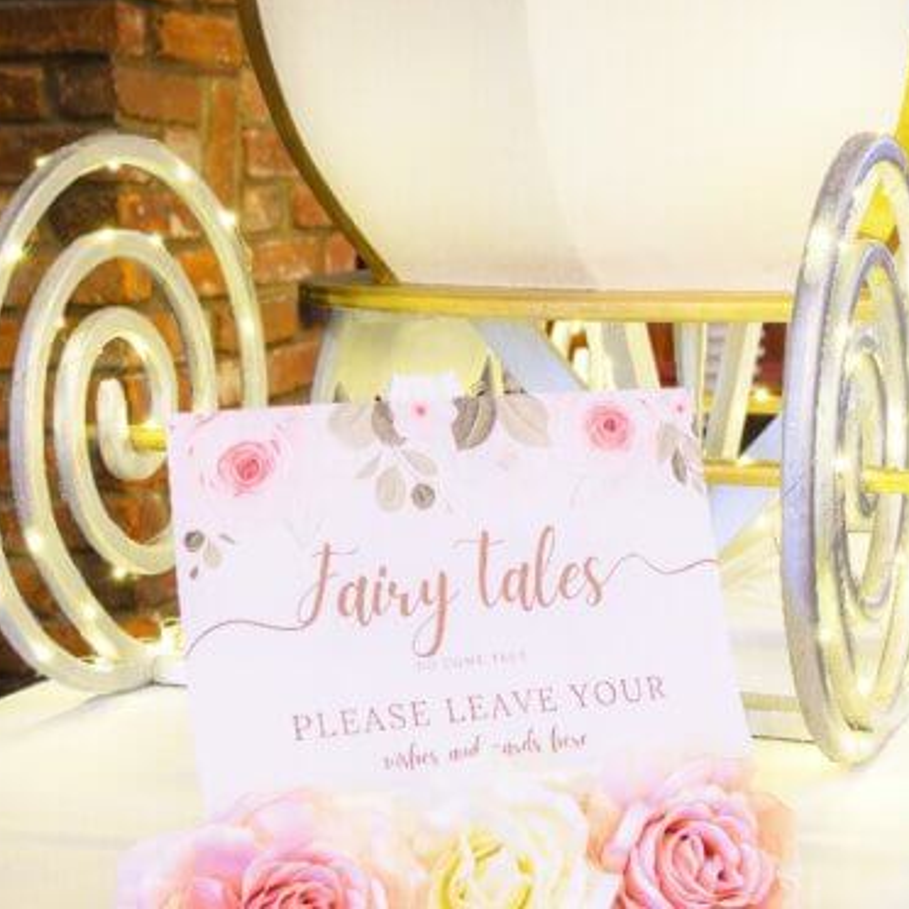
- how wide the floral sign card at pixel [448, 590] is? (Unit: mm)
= 193
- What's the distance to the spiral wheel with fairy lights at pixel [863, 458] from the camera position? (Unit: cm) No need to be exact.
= 120
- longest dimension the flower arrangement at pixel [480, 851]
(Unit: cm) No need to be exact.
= 22
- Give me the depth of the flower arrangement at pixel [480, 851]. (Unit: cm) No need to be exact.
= 96
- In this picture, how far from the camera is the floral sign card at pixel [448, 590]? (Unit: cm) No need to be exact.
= 104
